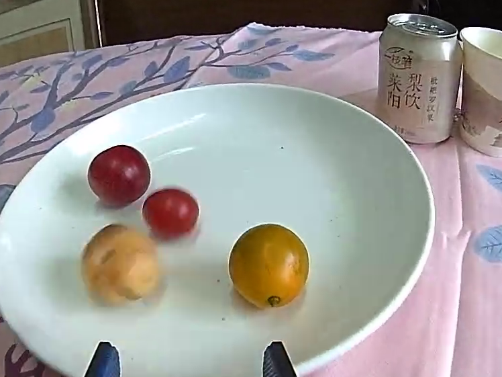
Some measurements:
Which way, left or right, should the tan fruit located at <120, 263> be dragged across the image to reach the paper cup? right
Quick one: in the image, is the paper cup right of the orange fruit located at <268, 265> or left of it? right
Would a person carrying the white plate located at <325, 141> over to the small red tomato located at <170, 213> have to move it toward the right or the left side of the photo? left
left or right: which way does the dark red plum go to reach the paper cup? right
In the robot's view, is the small red tomato located at <170, 213> narrower than 8 centimeters? yes
